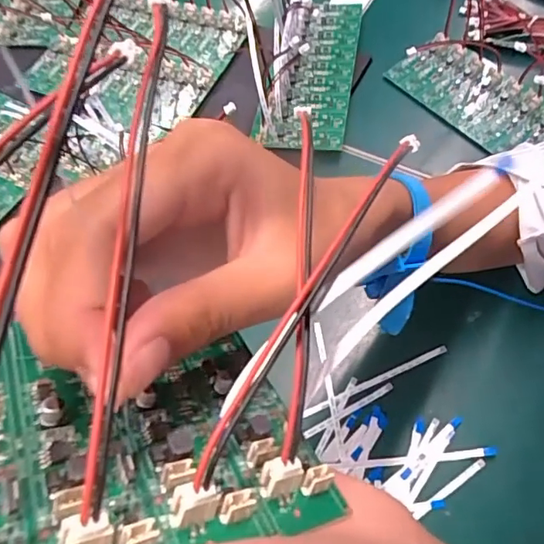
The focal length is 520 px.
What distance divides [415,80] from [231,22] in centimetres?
20.2

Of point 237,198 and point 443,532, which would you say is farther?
point 443,532

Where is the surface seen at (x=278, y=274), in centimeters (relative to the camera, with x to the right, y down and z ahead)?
(0.3, 0.0, 14.5)

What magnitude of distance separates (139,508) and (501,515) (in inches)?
10.76

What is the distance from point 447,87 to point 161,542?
0.45 meters

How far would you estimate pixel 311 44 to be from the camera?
490mm

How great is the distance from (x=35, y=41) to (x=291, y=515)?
1.935ft

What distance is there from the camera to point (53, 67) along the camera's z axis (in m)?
0.54

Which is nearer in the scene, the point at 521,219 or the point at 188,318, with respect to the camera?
the point at 188,318

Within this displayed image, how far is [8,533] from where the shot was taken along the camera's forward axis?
0.11 metres

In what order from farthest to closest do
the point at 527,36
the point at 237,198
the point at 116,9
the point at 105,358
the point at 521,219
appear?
the point at 116,9, the point at 527,36, the point at 521,219, the point at 237,198, the point at 105,358

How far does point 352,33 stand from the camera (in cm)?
49.1

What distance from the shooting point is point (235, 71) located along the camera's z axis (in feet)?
1.59

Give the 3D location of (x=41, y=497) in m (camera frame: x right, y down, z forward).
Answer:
(-0.047, 0.046, 0.117)

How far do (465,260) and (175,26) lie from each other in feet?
1.27

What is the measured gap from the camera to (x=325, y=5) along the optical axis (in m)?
0.51

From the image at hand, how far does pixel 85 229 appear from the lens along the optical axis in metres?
0.12

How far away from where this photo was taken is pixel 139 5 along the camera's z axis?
1.824 feet

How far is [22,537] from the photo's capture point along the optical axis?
11.0cm

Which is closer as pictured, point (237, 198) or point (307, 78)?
point (237, 198)

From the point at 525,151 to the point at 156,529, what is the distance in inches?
11.98

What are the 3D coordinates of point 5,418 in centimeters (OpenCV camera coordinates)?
(-6.1, 3.3, 13.1)

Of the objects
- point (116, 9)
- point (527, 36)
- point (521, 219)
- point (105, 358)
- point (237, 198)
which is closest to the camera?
point (105, 358)
